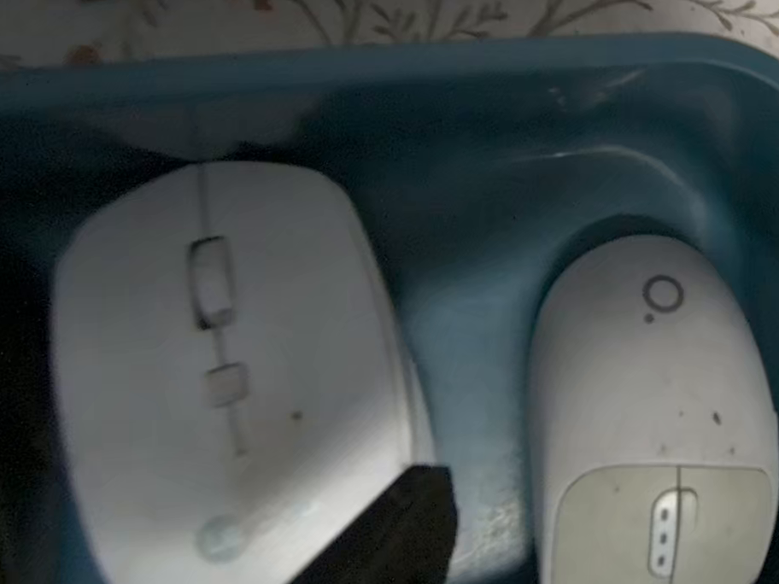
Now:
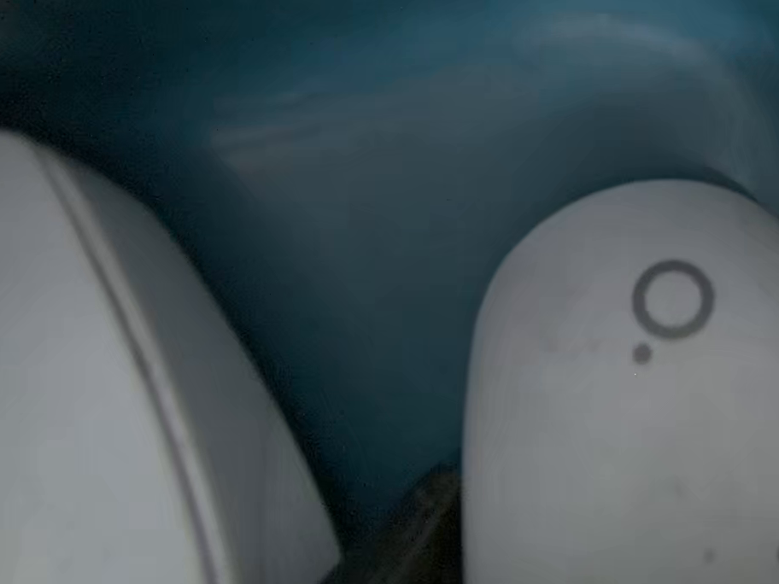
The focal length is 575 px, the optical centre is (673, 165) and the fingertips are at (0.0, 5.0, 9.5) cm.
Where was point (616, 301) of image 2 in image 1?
[634, 292]
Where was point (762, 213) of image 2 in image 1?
[693, 259]
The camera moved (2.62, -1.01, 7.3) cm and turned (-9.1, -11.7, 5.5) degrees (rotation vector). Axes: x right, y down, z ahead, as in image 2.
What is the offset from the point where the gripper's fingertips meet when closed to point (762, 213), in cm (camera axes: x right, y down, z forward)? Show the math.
Same point in image 1: (693, 259)
Lens distortion: small
Without the rotation = (693, 259) rotated by (9.1, 11.7, -5.5) degrees = (817, 160)
Disparity in x = 817 - 762 = 55 px
Pixels from centre = 817 - 673 = 144 px
Depth = (focal length · move right - pixels from centre · move ahead) / disparity = (575 · 2.62 - 144 · 7.3) / 55 = (1506.5 - 1051.2) / 55 = 455.3 / 55 = 8.3 cm
Right of the camera = (x - centre x) · depth / focal length = (762 - 673) · 8.3 / 575 = 1.3 cm
Down from the camera = (y - centre y) · depth / focal length = (213 - 165) · 8.3 / 575 = 0.7 cm
Offset = (right, down, depth) - fingertips = (1.3, 0.7, 8.3) - (0.0, 5.0, 9.5) = (1.3, -4.3, -1.2) cm
Between the fingers? no
